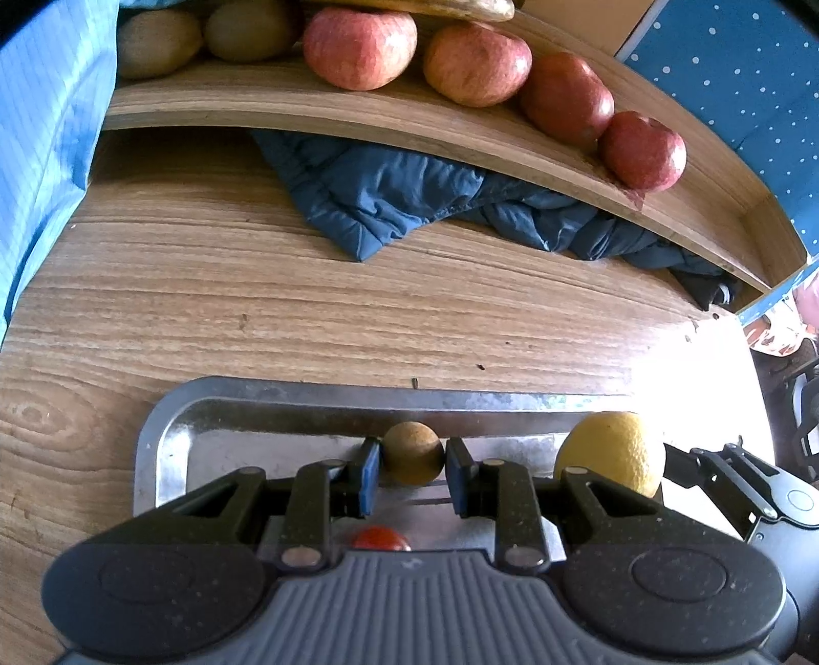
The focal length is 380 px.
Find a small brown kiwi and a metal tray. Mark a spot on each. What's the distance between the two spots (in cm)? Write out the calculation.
Small brown kiwi: pixel (412, 452), depth ≈ 13.7 cm
Metal tray: pixel (169, 424), depth ≈ 13.6 cm
Difference across the image ≈ 10.3 cm
Depth difference = 13.7 - 13.6 = 0.1 cm
Straight-line distance = √(difference across the image² + depth difference²) = √(10.3² + 0.1²) = 10.3 cm
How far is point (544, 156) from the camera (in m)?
0.206
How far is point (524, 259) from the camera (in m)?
0.254
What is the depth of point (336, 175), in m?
0.194
